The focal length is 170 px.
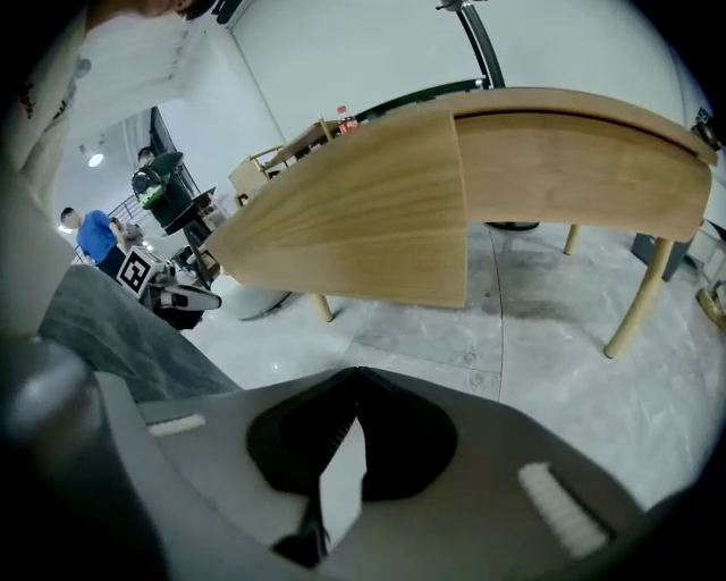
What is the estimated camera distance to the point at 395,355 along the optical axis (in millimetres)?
418

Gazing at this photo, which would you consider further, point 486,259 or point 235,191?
point 235,191

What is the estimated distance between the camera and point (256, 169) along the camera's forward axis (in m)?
1.504

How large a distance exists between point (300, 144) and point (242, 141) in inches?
41.58

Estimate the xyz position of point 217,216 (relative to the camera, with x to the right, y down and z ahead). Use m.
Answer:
(-2.041, -0.956, 2.028)

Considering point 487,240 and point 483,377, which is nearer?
point 483,377

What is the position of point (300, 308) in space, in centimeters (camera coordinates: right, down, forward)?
(-24.3, 11.3, 71.2)

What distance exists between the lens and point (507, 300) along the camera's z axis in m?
0.382

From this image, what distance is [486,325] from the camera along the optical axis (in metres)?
0.368

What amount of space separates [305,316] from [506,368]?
653 millimetres

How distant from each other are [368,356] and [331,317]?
206 millimetres

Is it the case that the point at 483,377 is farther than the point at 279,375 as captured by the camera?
No

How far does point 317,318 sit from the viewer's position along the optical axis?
0.628 meters

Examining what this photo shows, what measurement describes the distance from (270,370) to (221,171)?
2624mm

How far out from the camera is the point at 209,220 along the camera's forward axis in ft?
6.325

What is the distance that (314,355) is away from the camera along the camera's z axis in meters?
0.512

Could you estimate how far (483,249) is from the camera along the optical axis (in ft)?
1.806
